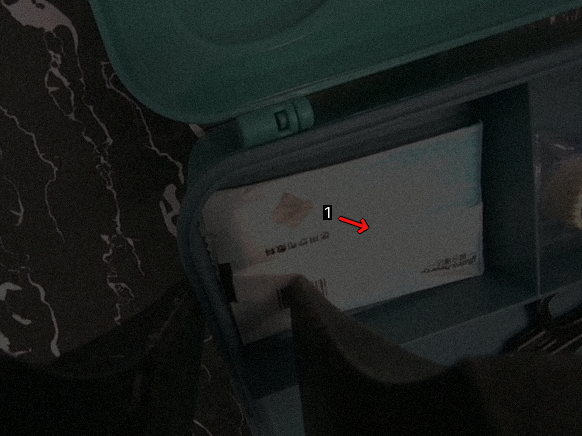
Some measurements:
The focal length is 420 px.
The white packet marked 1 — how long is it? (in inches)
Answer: 3.7
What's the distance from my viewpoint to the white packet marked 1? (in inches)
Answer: 5.5
